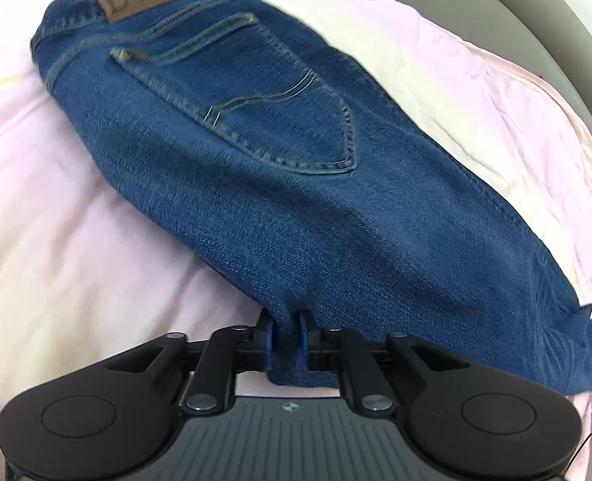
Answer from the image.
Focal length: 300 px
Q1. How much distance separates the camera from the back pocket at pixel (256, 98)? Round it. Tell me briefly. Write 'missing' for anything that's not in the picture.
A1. I'd say 7 inches.

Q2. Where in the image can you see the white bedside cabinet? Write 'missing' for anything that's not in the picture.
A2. missing

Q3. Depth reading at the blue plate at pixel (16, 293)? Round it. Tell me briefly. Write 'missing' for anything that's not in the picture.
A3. missing

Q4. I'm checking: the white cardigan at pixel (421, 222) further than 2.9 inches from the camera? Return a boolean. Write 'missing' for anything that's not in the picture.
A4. missing

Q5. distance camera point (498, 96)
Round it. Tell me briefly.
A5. Around 19 inches.

